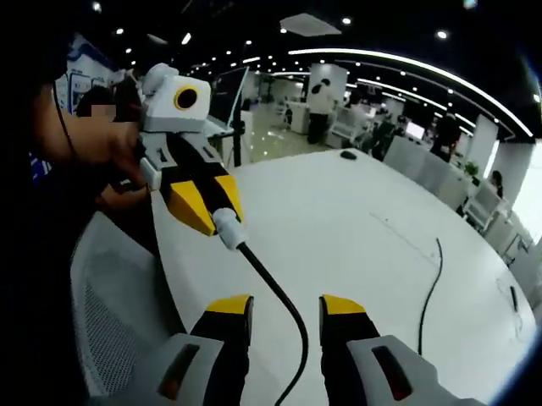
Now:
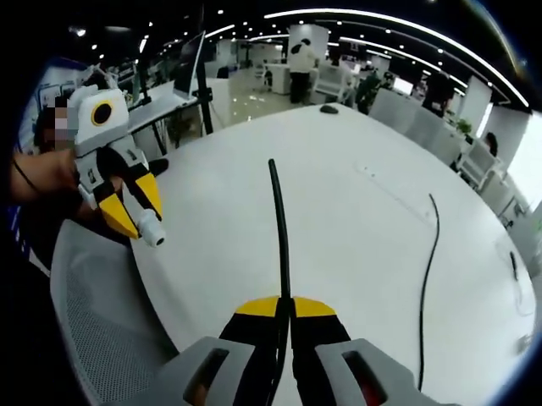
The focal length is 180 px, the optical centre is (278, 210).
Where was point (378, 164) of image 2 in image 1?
[390, 209]
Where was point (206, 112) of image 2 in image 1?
[237, 144]
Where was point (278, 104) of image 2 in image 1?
[295, 143]
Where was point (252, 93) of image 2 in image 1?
[272, 129]
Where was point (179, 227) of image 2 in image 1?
[212, 247]
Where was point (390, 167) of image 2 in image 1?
[401, 212]
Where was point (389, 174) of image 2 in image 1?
[400, 218]
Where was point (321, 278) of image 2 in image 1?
hidden
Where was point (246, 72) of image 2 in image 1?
[266, 107]
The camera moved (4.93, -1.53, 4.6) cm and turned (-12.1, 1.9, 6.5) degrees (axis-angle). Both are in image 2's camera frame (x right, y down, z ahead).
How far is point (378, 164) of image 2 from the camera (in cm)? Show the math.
Match in image 1: (390, 209)
Lens distortion: too large to triangulate
Depth by eye ~ 50.7 cm
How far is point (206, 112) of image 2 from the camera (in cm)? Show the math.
Match in image 1: (237, 144)
Lens distortion: too large to triangulate
Depth by eye ~ 62.0 cm
